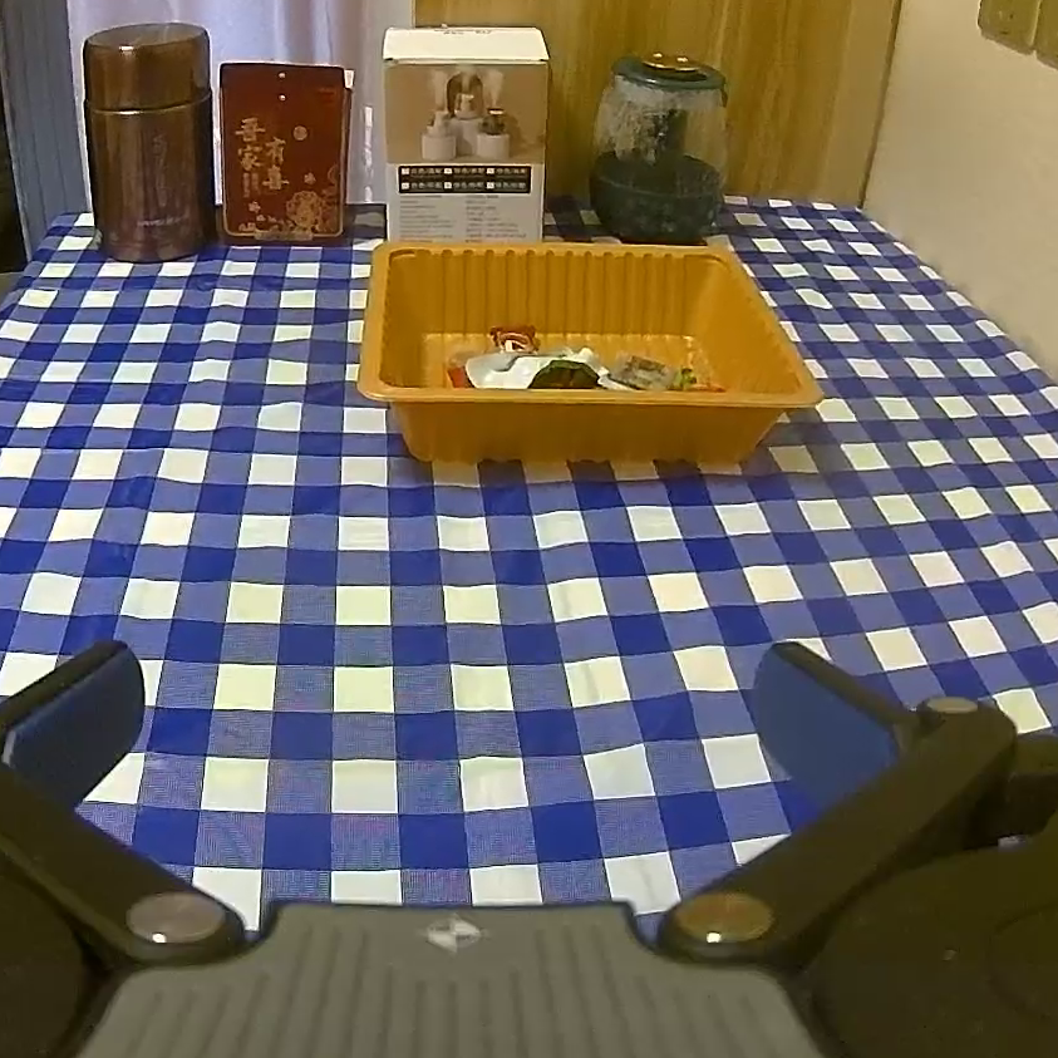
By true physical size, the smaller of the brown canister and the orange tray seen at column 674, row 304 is the brown canister.
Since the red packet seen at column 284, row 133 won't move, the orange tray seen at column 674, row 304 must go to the left in the image to meet it.
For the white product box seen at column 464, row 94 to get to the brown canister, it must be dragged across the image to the left.
